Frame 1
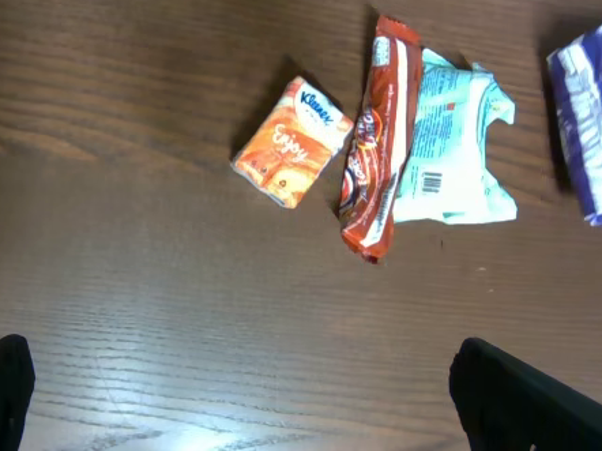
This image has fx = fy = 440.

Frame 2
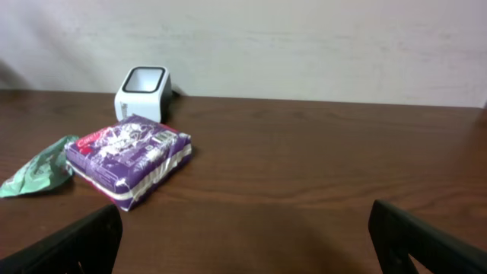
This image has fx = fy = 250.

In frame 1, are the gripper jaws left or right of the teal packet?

Left

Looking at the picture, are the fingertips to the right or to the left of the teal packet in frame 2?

Right

